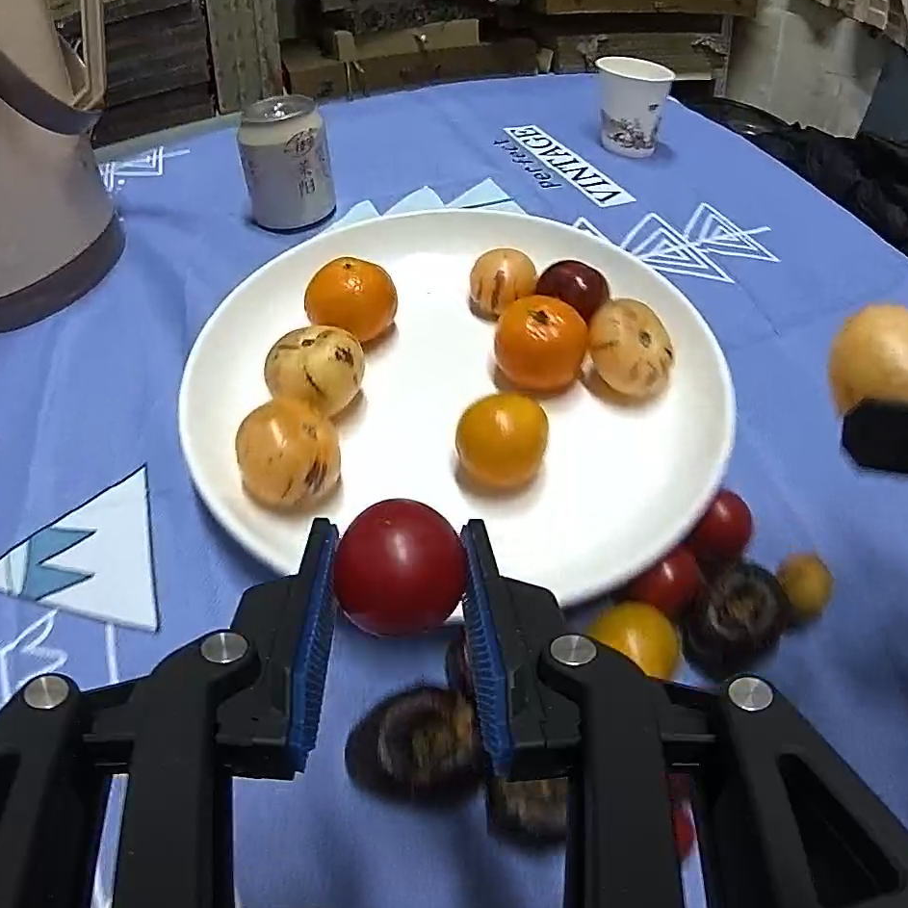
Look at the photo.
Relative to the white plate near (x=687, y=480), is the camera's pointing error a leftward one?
Yes.
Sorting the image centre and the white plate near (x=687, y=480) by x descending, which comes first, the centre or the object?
The object.
